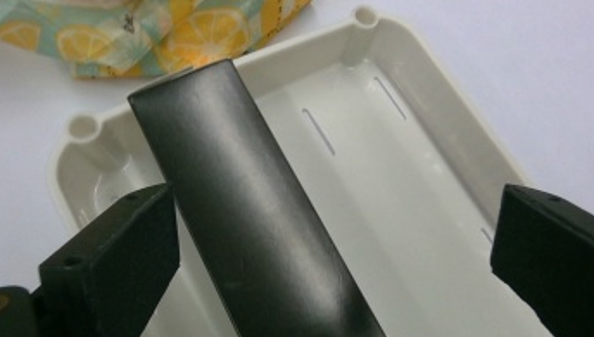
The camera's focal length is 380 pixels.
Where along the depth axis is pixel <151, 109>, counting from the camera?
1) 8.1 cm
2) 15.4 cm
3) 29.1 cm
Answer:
2) 15.4 cm
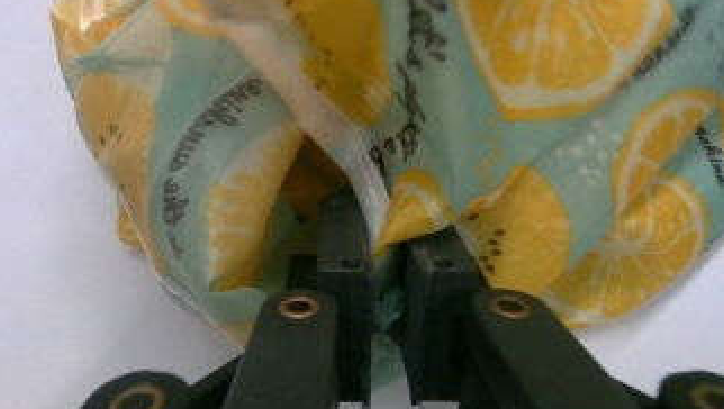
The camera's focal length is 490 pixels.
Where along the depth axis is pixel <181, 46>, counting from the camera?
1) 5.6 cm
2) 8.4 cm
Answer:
2) 8.4 cm
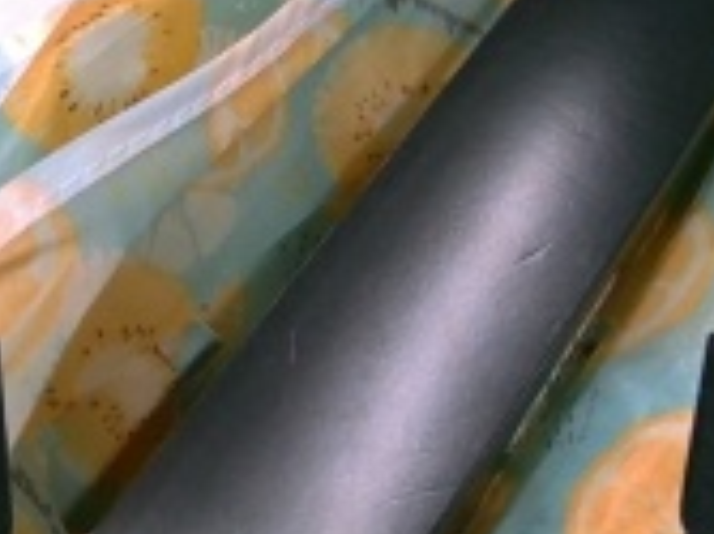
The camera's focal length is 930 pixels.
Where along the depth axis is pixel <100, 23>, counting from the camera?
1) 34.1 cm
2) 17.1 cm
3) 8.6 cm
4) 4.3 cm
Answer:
2) 17.1 cm
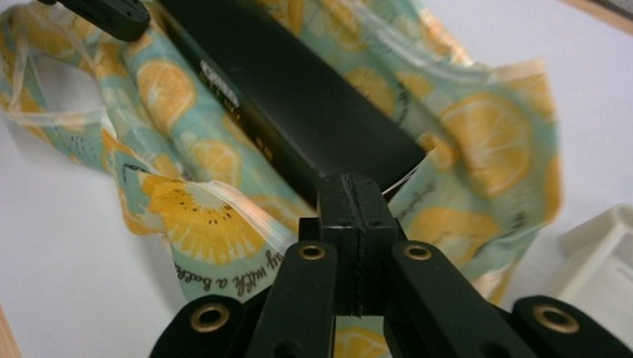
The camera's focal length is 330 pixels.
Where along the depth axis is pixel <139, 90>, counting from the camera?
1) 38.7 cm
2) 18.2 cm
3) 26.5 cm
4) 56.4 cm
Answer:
2) 18.2 cm
